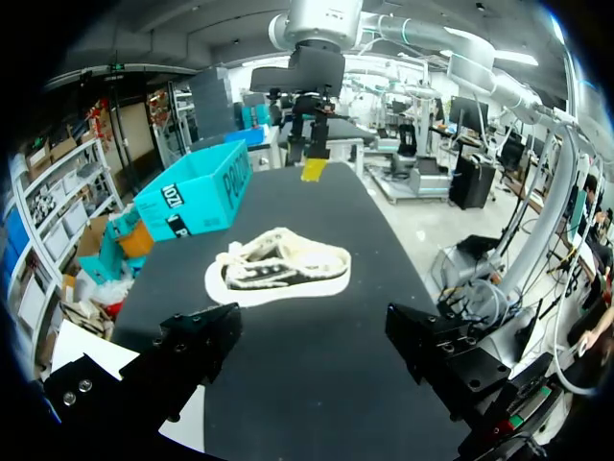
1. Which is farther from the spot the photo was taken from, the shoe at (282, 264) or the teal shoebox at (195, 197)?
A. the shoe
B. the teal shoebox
B.
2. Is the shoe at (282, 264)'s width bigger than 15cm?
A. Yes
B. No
B.
